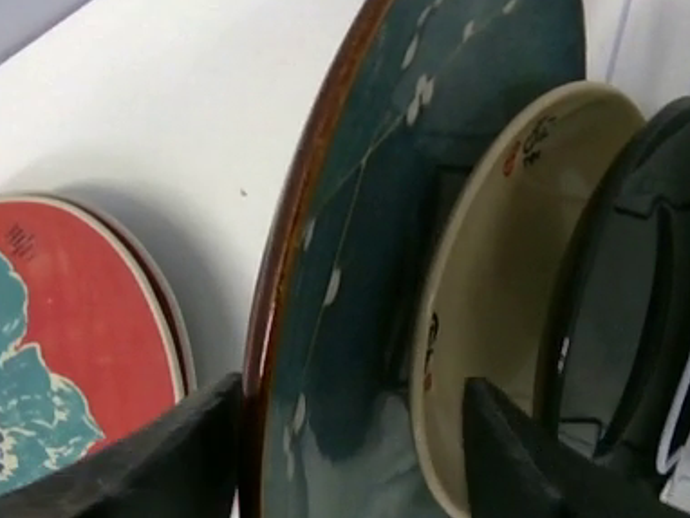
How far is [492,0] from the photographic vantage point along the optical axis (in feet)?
0.590

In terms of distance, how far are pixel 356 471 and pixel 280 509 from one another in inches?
1.38

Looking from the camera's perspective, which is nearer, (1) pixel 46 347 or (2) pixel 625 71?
(2) pixel 625 71

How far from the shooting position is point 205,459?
0.318 feet

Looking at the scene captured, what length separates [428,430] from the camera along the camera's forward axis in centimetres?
18.9

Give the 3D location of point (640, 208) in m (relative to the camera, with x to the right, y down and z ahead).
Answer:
(0.078, -0.013, 0.185)

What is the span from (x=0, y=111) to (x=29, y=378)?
173 millimetres

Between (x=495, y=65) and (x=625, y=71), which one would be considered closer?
(x=495, y=65)

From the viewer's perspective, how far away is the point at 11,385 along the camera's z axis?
385mm

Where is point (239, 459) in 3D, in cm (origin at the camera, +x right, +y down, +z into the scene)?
(-1.7, 3.2, 11.1)

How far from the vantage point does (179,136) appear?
0.392m

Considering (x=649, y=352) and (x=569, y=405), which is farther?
(x=649, y=352)

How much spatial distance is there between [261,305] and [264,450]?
2.7 centimetres

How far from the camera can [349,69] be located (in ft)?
0.396

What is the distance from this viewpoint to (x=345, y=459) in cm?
16.1

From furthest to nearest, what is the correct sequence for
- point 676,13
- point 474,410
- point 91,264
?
point 91,264
point 676,13
point 474,410

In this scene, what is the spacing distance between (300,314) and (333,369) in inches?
1.11

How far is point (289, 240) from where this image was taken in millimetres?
114

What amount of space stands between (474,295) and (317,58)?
7.94 inches

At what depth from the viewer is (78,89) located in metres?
0.422

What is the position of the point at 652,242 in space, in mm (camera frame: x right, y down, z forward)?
(86, -5, 193)

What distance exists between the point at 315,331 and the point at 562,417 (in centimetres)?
7.5

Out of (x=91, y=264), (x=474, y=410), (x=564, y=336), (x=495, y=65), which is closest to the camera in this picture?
(x=474, y=410)
